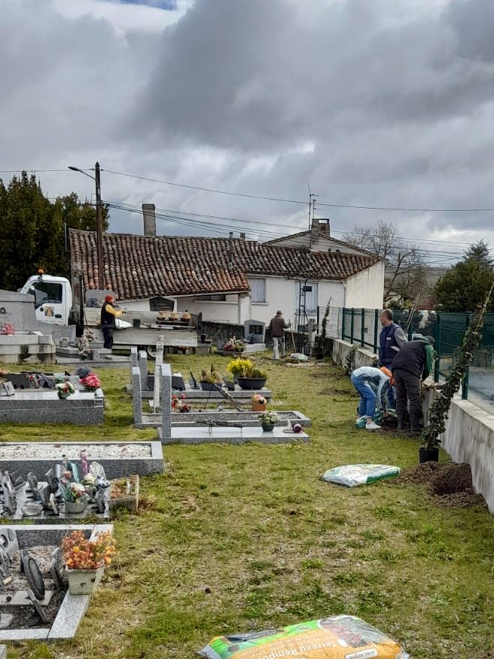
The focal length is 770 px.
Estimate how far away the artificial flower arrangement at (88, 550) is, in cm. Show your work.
Opposite edges: (60, 547), (115, 547)
Actual span ≈ 38.5 cm
Apparent span = 115 - 60 = 55 px
Depth = focal length * actual span / apparent span = 770 * 38.5 / 55 = 539.0 cm
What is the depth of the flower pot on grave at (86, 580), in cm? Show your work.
Opposite edges: (65, 575), (102, 575)
Actual span ≈ 25.6 cm
Apparent span = 102 - 65 = 37 px
Depth = focal length * actual span / apparent span = 770 * 25.6 / 37 = 532.8 cm
